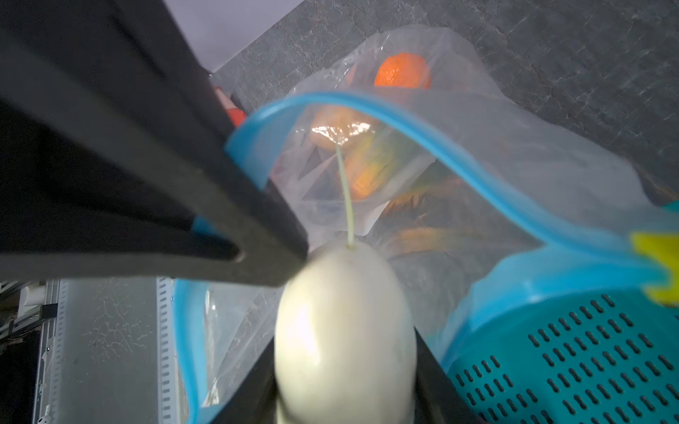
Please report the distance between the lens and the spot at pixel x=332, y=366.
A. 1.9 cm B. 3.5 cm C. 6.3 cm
C
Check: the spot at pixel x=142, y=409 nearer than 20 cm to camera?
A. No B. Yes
A
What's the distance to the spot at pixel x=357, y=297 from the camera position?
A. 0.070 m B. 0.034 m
A
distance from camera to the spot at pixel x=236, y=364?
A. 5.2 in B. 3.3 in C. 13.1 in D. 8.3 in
C
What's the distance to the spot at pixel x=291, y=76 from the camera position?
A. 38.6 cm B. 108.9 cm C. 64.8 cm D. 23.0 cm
A
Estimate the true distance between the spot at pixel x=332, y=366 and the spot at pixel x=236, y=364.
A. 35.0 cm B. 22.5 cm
A
